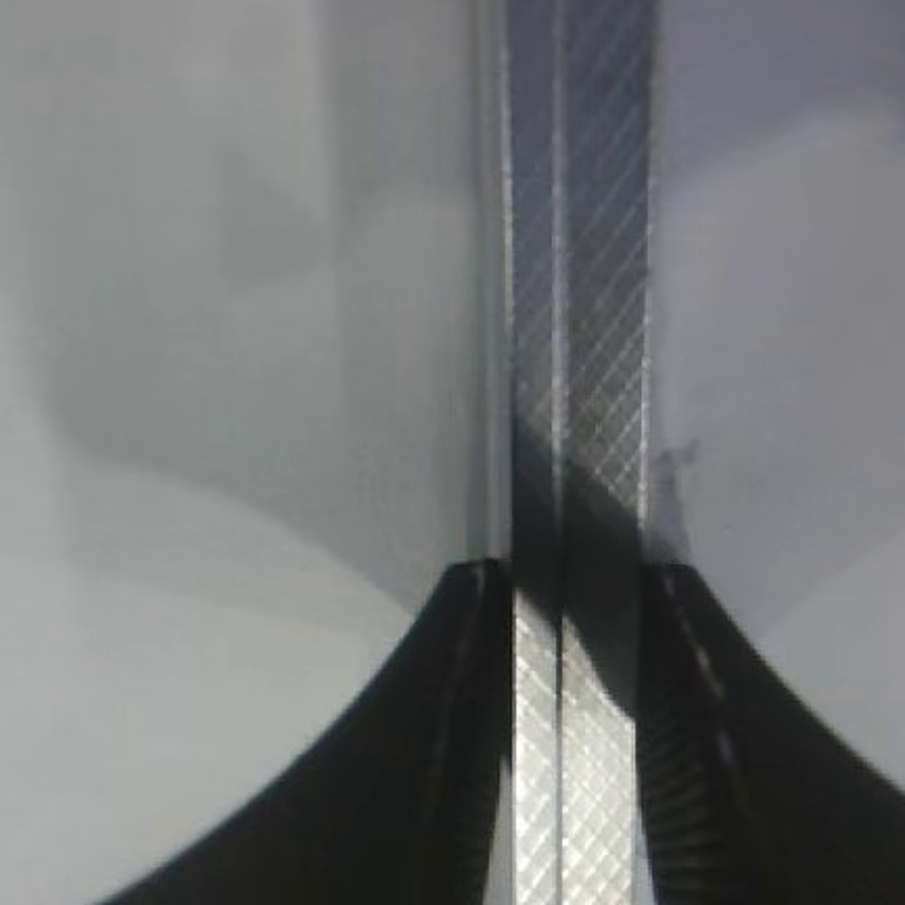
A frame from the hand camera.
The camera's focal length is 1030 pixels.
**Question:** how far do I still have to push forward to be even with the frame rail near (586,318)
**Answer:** 0.4 in.

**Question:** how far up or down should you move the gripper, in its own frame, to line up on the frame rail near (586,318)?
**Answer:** Up: 1.4 in.

